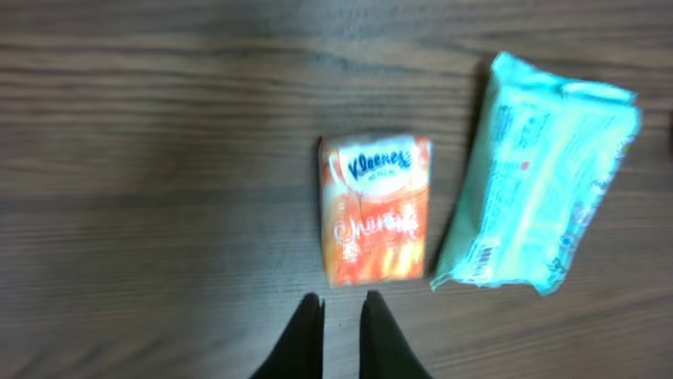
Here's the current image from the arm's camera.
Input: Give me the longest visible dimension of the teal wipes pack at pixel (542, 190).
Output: Roughly 0.117 m.
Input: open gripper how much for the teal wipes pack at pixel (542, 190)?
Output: Roughly 0.070 m.
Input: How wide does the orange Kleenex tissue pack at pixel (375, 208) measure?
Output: Roughly 0.053 m.
